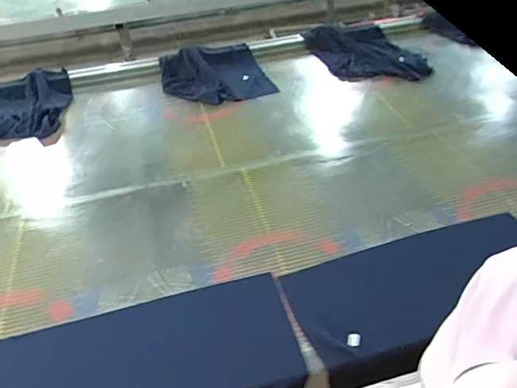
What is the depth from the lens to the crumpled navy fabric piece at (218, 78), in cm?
143.4
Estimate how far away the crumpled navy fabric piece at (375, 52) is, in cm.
152.4
